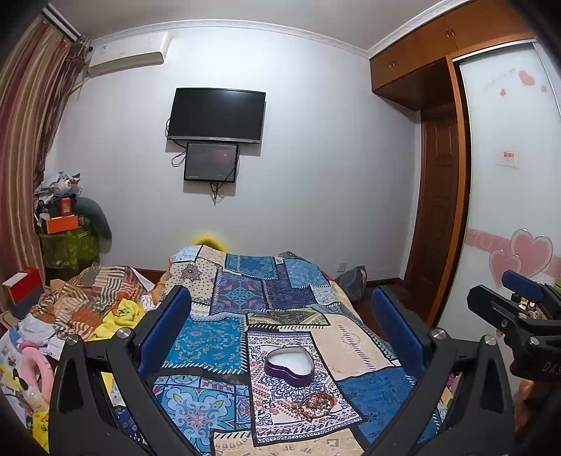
1. Range to the spot at pixel (283,61)? No need to be exact. Say it as you would aloud.
One hundred fifty-three centimetres.
2. I need to know which of the spot at pixel (357,367) and the spot at pixel (156,181) is farther from the camera.
The spot at pixel (156,181).
3. what depth is the spot at pixel (367,77) at
No need to be exact. Say it as you would aloud.
One hundred seventy-three centimetres.
4. Which one is more distant from the lens: the spot at pixel (421,67) or the spot at pixel (423,214)?
The spot at pixel (423,214).
